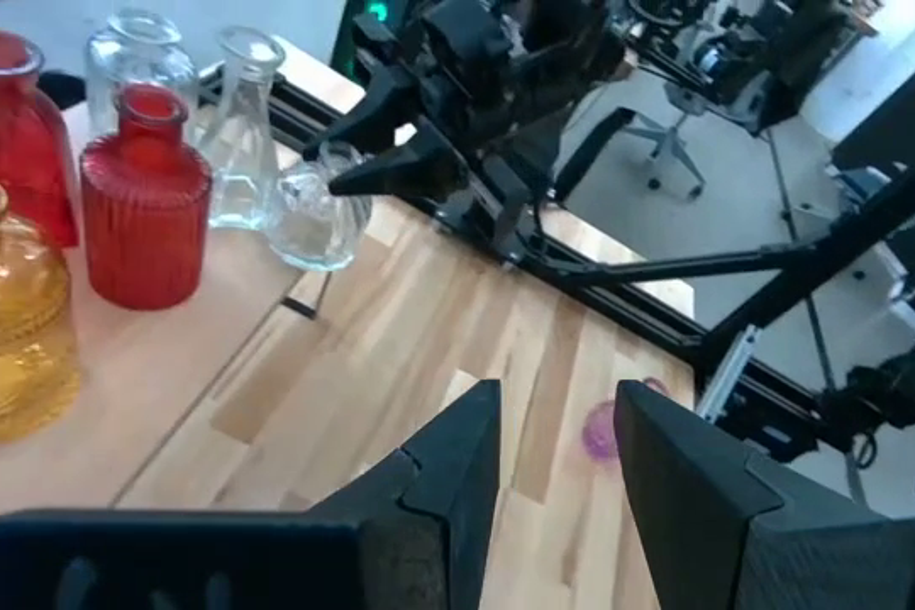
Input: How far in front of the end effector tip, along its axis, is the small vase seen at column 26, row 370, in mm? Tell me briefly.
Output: 112 millimeters ahead.
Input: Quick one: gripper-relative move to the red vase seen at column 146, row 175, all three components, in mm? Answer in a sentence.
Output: The fingertips need to go 198 millimeters left, 26 millimeters up and 184 millimeters forward.
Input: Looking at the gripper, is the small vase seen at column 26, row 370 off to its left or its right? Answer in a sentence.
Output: For the small vase seen at column 26, row 370, it's left.
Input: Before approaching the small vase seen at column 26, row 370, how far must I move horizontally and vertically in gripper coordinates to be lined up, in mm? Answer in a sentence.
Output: Aligning the claw with the small vase seen at column 26, row 370 in the gripper's own frame takes 220 millimeters left and 48 millimeters down.
